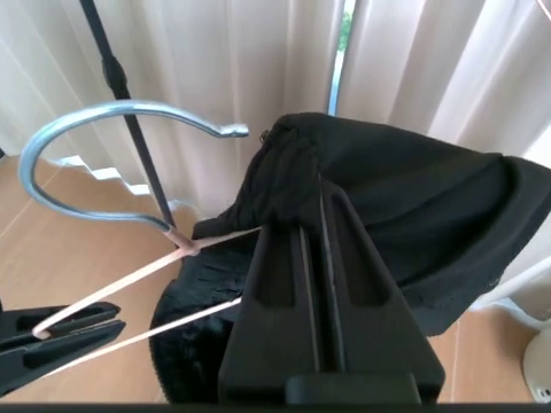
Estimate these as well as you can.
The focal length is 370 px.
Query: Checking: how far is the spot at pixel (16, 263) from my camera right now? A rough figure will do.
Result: 1.4 meters
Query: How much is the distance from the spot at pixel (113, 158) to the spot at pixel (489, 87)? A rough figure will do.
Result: 1.2 meters
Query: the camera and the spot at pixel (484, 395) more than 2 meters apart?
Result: no
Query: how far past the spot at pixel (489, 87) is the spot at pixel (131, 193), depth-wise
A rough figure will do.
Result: 0.9 meters
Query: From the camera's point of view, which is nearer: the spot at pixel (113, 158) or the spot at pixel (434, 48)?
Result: the spot at pixel (434, 48)
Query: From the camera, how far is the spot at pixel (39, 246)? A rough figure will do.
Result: 1.4 meters
